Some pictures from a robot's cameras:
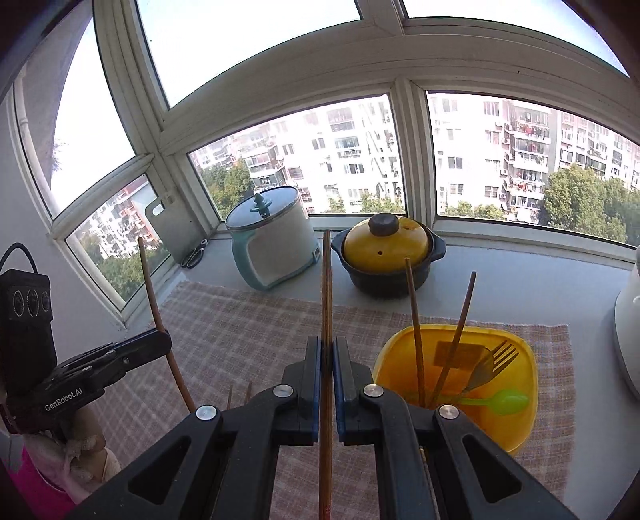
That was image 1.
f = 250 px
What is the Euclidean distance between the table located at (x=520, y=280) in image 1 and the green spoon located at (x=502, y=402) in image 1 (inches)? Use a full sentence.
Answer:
Going straight from the table located at (x=520, y=280) in image 1 to the green spoon located at (x=502, y=402) in image 1 covers 12.4 in.
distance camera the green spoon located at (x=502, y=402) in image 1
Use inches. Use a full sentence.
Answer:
The green spoon located at (x=502, y=402) in image 1 lies at roughly 5.9 in from the camera.
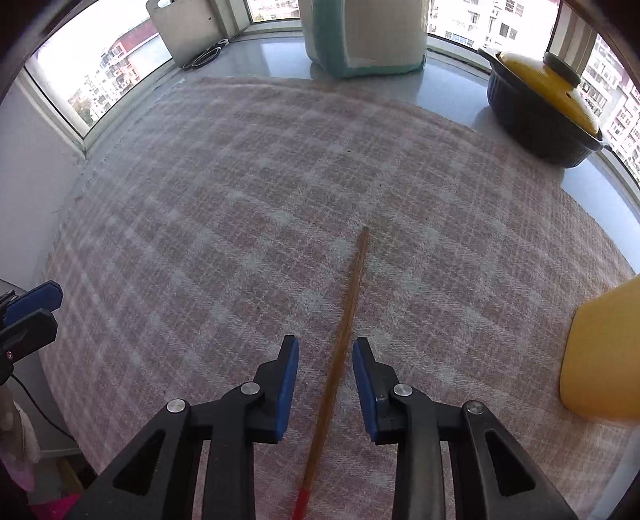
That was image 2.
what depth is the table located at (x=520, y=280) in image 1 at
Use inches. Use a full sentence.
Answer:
The estimated depth of the table located at (x=520, y=280) in image 1 from the camera is 13.9 in.
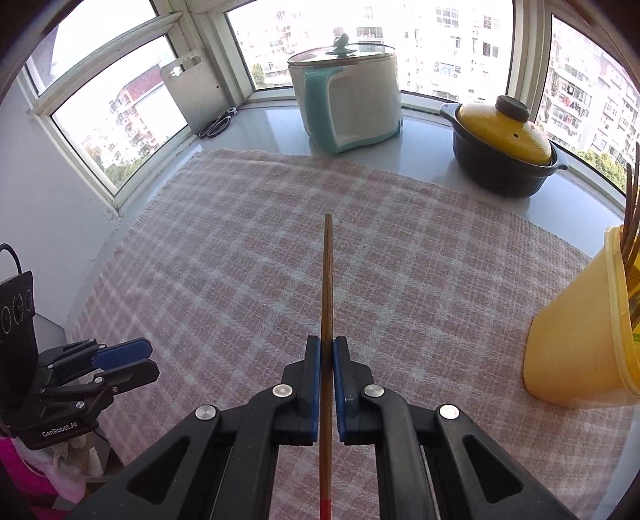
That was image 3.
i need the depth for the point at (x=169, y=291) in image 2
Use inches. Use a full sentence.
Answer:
The depth at the point at (x=169, y=291) in image 2 is 6.4 in.
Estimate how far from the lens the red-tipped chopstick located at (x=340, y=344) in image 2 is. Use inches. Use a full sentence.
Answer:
In camera coordinates, the red-tipped chopstick located at (x=340, y=344) in image 2 has a depth of 5.5 in.
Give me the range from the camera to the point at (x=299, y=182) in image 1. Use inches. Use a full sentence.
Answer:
From the lens, the point at (x=299, y=182) in image 1 is about 23.5 in away.
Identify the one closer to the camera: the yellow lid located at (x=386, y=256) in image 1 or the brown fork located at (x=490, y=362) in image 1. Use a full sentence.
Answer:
Of the brown fork located at (x=490, y=362) in image 1 and the yellow lid located at (x=386, y=256) in image 1, the one nearer the lens is the brown fork.
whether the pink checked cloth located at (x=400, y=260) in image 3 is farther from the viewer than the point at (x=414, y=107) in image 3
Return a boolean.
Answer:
false
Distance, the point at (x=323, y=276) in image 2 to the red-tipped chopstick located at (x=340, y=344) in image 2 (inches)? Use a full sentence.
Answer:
The distance separating the point at (x=323, y=276) in image 2 and the red-tipped chopstick located at (x=340, y=344) in image 2 is roughly 1.7 in.
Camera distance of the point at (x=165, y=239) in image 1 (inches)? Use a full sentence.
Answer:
From the lens, the point at (x=165, y=239) in image 1 is about 26.4 in away.
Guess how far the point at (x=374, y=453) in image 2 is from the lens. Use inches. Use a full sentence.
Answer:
From the lens, the point at (x=374, y=453) in image 2 is about 4.6 in away.
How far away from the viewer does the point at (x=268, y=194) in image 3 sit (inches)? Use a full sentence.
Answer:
The camera sees the point at (x=268, y=194) in image 3 at a depth of 12.7 in.
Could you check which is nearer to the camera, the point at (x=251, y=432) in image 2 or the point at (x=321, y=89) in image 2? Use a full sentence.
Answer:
Depth-wise, of the point at (x=251, y=432) in image 2 and the point at (x=321, y=89) in image 2, the nearer is the point at (x=251, y=432) in image 2.
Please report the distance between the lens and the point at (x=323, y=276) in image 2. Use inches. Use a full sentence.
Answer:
The distance from the camera to the point at (x=323, y=276) in image 2 is 6.1 in.
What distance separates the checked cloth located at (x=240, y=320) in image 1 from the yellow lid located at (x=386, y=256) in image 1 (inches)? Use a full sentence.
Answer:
The checked cloth located at (x=240, y=320) in image 1 and the yellow lid located at (x=386, y=256) in image 1 are 12.0 in apart.
